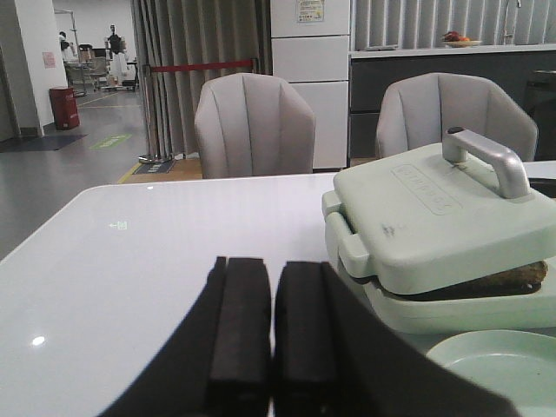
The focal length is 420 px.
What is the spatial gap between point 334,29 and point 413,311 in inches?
120.63

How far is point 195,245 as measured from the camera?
2.016ft

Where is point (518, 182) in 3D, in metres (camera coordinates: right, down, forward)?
(0.214, -0.006, 0.384)

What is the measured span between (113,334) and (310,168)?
1.37 meters

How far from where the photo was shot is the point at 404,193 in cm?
45.9

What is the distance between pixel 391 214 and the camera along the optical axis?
42.6 cm

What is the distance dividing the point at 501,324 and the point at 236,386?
37.3 cm

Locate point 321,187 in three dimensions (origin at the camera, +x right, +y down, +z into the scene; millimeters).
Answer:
(85, -4, 840)

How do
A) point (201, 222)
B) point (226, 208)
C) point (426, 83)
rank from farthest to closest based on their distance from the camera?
point (426, 83)
point (226, 208)
point (201, 222)

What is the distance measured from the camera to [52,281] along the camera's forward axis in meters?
0.54

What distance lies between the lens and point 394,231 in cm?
39.6

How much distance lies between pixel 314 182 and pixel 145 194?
0.34m

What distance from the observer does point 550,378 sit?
1.131 ft

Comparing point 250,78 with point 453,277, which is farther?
point 250,78

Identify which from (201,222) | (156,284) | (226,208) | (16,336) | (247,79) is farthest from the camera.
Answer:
(247,79)

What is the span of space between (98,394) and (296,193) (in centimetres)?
51.7

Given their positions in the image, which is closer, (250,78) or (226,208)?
(226,208)

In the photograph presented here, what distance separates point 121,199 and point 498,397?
32.59 inches

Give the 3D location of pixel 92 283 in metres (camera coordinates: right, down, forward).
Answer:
(-0.229, 0.116, 0.527)

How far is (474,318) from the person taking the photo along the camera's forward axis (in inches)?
14.53

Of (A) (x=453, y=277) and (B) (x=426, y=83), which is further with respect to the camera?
(B) (x=426, y=83)

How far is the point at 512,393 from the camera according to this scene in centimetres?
33.3

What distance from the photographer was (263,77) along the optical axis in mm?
1795
